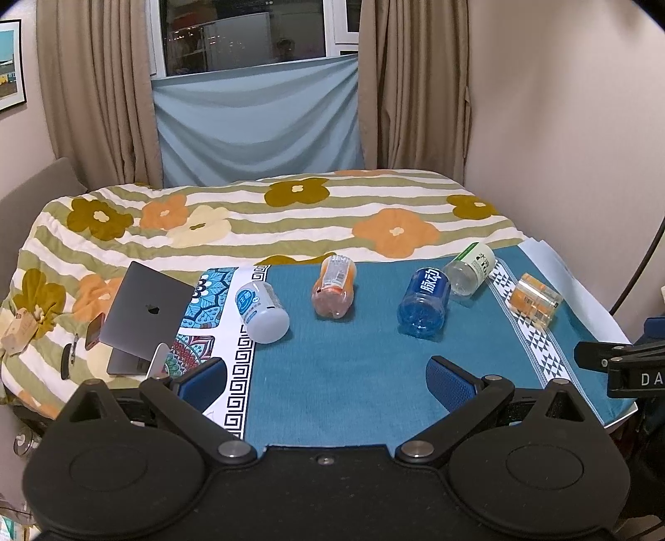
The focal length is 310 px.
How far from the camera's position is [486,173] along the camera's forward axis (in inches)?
49.76

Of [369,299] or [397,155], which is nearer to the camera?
[369,299]

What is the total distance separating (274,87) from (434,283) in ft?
4.65

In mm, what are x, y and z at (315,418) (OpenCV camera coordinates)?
(-12, 147, 332)

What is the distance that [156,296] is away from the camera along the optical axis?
0.70m

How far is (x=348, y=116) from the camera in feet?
4.81

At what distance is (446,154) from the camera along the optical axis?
146.8cm

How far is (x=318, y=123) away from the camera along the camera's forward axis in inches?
57.90

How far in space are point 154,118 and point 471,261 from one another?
1.59 m

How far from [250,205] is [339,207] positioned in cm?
33.8

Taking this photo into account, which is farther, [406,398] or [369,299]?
[369,299]

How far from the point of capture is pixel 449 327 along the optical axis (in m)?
0.42

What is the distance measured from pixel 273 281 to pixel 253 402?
0.23m

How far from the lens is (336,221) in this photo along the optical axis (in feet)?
3.39

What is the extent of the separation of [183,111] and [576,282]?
1733 millimetres

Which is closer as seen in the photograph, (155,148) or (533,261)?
(533,261)

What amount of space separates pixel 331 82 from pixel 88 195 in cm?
129.4

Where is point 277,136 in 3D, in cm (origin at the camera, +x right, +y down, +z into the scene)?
(-25.8, -80.5, 149.0)

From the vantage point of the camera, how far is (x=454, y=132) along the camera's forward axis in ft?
4.45

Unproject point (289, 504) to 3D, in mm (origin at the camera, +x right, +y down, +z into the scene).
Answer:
(-7, 39, 46)

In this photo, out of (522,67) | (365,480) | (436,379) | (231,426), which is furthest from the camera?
(522,67)

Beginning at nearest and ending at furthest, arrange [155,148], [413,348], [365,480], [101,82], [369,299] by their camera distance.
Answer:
[365,480]
[413,348]
[369,299]
[101,82]
[155,148]

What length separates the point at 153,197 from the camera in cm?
127.7
